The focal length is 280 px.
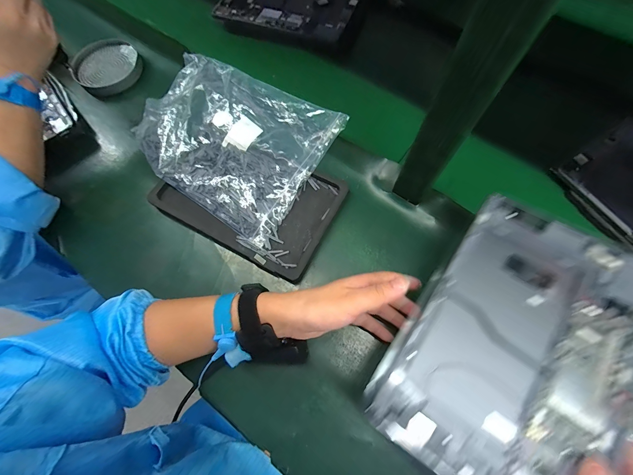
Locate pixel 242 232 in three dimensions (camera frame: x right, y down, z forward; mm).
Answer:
(-100, -6, 378)

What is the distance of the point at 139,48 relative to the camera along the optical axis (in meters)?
0.520

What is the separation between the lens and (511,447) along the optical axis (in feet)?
0.734

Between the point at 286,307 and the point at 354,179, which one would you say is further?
the point at 354,179

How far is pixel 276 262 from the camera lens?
0.365 metres

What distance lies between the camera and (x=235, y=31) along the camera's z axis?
538mm

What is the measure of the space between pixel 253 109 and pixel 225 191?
0.476 ft

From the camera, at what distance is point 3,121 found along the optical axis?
344 millimetres

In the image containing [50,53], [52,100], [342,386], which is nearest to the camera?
[342,386]

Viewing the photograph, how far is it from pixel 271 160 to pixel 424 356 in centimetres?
31.3

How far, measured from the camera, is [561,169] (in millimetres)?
405

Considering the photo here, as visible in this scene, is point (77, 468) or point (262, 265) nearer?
point (77, 468)

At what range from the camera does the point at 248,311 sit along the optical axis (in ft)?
0.883

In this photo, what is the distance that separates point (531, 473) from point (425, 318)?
132mm

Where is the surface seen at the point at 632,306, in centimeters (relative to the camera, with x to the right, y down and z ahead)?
(28.3, 6.1, 25.2)

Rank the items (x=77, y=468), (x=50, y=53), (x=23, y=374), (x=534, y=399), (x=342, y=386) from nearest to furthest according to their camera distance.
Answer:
(x=77, y=468) → (x=23, y=374) → (x=534, y=399) → (x=342, y=386) → (x=50, y=53)

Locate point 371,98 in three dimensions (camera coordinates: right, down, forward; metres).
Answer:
(0.111, -0.280, 0.566)

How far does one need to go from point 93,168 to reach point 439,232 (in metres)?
0.534

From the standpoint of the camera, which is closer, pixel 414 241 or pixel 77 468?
pixel 77 468

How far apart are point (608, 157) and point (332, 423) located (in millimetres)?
536

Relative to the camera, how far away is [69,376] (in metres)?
0.222

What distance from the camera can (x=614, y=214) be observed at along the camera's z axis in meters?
0.389

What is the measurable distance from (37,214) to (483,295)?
0.540 meters
